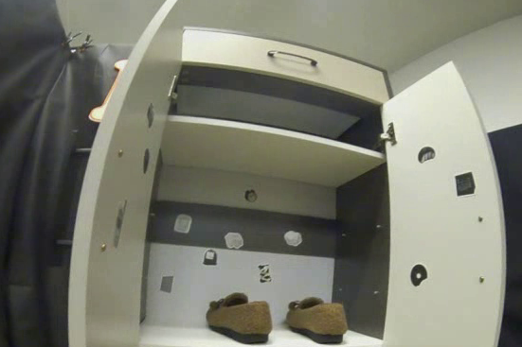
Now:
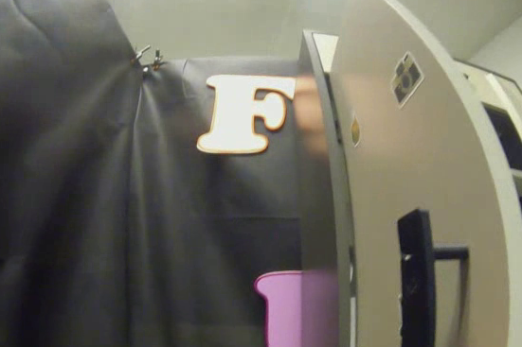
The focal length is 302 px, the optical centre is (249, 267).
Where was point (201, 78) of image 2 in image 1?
[112, 61]
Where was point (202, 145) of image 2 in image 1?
[93, 115]
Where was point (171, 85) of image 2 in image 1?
[88, 66]
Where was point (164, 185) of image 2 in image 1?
[57, 147]
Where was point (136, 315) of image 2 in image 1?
[16, 250]
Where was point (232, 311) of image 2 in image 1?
hidden
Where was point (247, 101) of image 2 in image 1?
hidden
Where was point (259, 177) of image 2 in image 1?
hidden
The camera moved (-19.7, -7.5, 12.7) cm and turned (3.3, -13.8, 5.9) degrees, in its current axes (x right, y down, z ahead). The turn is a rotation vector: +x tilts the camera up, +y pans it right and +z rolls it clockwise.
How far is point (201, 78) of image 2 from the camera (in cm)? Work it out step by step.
Same point in image 1: (112, 61)
Lens distortion: too large to triangulate
Estimated depth ~ 68.1 cm
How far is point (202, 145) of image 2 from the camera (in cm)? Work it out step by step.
Same point in image 1: (93, 115)
Lens distortion: too large to triangulate
Estimated depth ~ 66.7 cm
